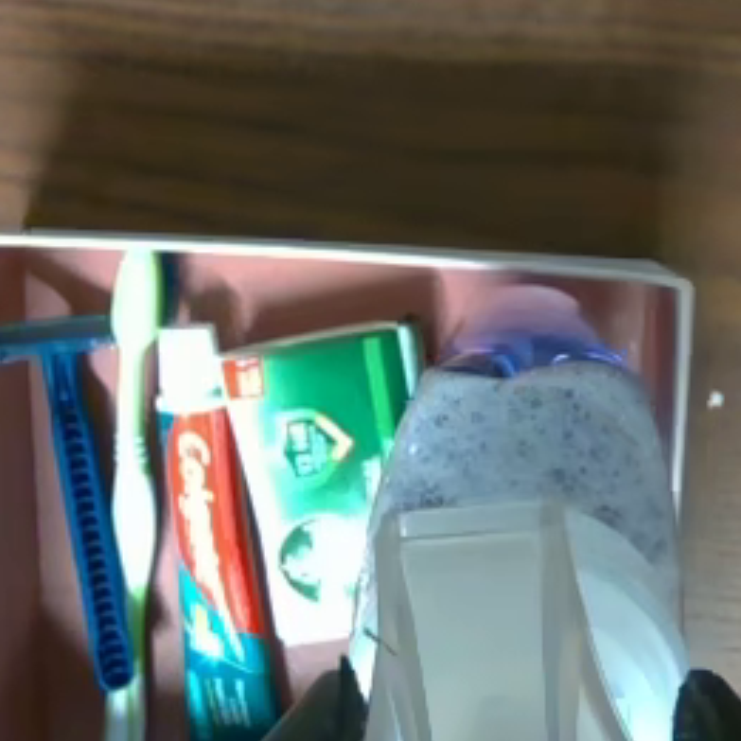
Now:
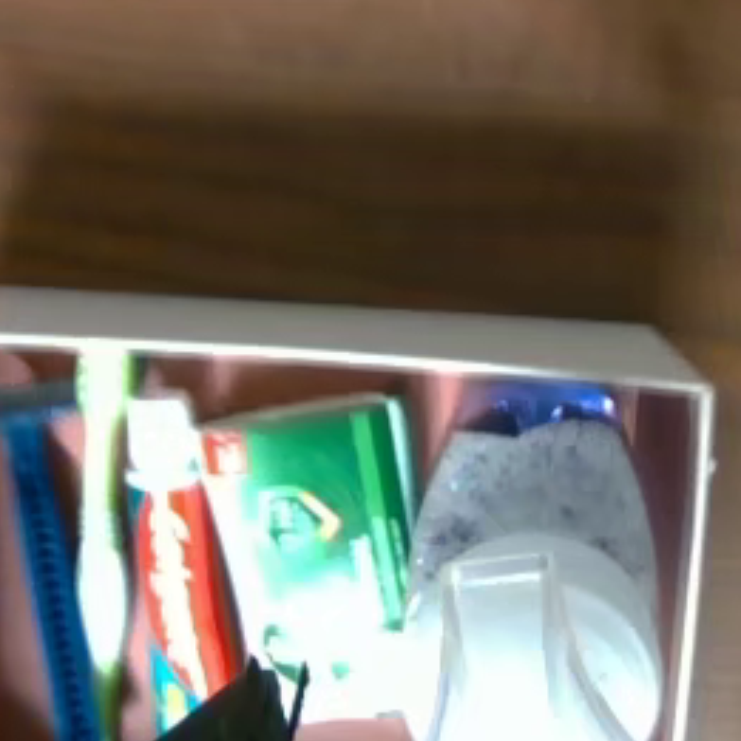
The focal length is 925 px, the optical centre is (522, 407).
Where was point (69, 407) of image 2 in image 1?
[104, 338]
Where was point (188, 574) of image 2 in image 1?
[210, 496]
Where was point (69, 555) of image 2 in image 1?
[103, 479]
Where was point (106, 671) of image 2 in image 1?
[138, 593]
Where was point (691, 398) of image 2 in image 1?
[675, 289]
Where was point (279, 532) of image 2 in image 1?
[295, 453]
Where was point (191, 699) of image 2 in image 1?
[215, 622]
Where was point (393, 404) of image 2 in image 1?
[403, 330]
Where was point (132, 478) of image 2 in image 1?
[160, 403]
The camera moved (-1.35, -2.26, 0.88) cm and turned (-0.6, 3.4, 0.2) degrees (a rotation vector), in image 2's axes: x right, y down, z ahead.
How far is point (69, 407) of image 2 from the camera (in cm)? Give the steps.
In image 1: (104, 338)
Lens distortion: small
With the camera's turn undone = (104, 338) rotated by (0.6, -3.4, -0.2) degrees = (35, 328)
Shift in y = 328 - 407 = -79 px
Pixels from centre = 328 - 407 = -79 px
Depth = (focal length * move down - pixels from centre * move ahead) / shift = (925 * (-2.26) - (-79) * 0.88) / (-79) = (-2090.5 - (-69.52)) / (-79) = -2020.98 / (-79) = 25.6 cm
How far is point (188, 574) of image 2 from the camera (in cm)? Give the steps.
In image 1: (210, 496)
Lens distortion: small
With the camera's turn undone = (210, 496) rotated by (0.6, -3.4, -0.2) degrees = (148, 489)
Shift in y = 489 - 574 = -85 px
Pixels from centre = 489 - 407 = 82 px
Depth = (focal length * move down - pixels from centre * move ahead) / shift = (925 * (-2.26) - 82 * 0.88) / (-85) = (-2090.5 - 72.16) / (-85) = -2162.66 / (-85) = 25.4 cm
